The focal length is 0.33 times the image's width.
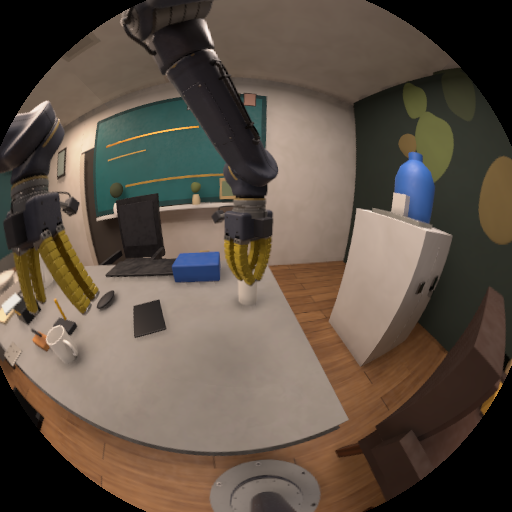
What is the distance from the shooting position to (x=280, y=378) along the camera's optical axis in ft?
1.090

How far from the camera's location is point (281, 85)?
61.38 inches

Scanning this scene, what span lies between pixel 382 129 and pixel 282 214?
202.6 centimetres

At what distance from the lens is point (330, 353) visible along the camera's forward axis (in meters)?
1.130

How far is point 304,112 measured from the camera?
1794 mm

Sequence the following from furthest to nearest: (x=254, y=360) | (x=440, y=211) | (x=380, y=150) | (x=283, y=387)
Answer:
(x=380, y=150) → (x=440, y=211) → (x=254, y=360) → (x=283, y=387)

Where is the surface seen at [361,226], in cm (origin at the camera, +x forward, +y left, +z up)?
(104.0, -76.6, 21.4)

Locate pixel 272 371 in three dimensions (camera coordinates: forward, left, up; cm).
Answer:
(35.3, -4.2, -29.1)

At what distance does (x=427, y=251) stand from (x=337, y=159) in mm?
2214

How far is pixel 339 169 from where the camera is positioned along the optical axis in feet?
7.319

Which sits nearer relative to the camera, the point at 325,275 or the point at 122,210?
the point at 122,210

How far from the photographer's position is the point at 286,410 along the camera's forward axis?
0.820 feet

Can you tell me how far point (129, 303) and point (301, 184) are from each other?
2.429 m

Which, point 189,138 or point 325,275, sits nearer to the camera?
point 189,138

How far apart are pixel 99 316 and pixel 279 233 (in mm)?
2352

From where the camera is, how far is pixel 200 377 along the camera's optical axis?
0.322 metres

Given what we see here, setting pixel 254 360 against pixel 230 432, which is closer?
pixel 230 432

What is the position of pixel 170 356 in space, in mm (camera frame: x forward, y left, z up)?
(365, 237, -279)

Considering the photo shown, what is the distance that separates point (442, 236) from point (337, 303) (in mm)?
1060

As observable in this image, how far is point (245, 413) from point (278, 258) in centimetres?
245.2

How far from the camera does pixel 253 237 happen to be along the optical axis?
312 mm

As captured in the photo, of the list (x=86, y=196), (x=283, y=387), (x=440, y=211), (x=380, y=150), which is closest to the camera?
(x=283, y=387)

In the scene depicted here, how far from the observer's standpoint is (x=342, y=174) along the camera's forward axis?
7.450ft
